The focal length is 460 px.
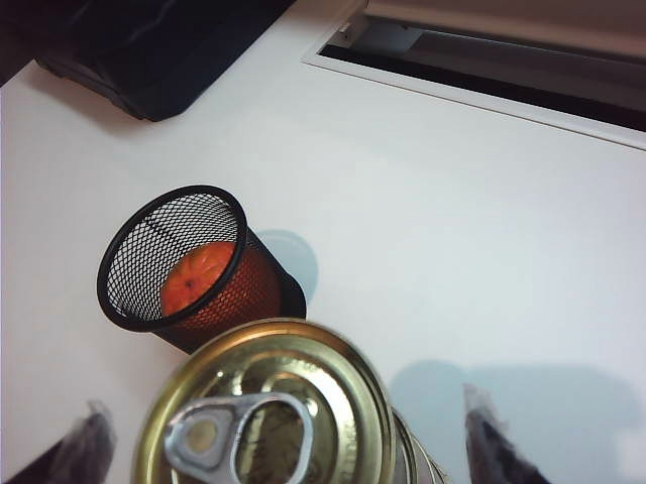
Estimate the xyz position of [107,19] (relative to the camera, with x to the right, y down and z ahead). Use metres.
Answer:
(-0.229, -0.229, 0.477)

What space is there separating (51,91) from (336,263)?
0.56 m

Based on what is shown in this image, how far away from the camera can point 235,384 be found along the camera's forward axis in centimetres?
10.4

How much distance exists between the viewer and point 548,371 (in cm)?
24.9

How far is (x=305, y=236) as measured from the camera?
0.36 metres

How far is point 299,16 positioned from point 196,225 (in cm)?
36.0

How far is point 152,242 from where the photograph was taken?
280 millimetres

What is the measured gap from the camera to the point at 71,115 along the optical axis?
1.949ft

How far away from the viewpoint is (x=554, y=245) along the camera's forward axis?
0.936 ft

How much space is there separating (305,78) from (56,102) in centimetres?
38.5

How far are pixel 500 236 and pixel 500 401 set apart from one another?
0.11 metres

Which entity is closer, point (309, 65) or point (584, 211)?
point (584, 211)

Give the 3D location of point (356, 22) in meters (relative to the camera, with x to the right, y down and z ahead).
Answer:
(0.030, -0.233, 0.492)

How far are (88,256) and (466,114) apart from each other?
359 millimetres

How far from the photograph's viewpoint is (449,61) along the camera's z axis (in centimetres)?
41.1

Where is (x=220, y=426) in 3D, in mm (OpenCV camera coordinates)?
(-22, 38, 95)

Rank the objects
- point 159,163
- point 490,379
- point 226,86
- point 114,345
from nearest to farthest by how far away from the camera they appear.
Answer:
1. point 490,379
2. point 114,345
3. point 159,163
4. point 226,86

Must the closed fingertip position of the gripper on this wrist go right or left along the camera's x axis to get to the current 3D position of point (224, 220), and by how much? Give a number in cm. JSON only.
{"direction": "left", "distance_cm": 5.3}

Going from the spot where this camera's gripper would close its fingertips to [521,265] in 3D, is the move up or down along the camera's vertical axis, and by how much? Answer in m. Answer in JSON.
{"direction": "up", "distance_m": 0.022}

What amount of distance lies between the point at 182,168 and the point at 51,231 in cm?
15.1

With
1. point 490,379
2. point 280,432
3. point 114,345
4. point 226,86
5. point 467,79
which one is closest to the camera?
point 280,432

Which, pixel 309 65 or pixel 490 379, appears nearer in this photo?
pixel 490 379

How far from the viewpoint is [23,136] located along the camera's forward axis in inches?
23.90

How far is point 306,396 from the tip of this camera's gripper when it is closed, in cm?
0.6

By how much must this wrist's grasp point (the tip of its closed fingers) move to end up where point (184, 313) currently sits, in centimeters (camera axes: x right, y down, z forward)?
(-6.2, -0.2, 12.8)

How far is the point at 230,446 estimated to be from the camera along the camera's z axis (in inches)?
3.59
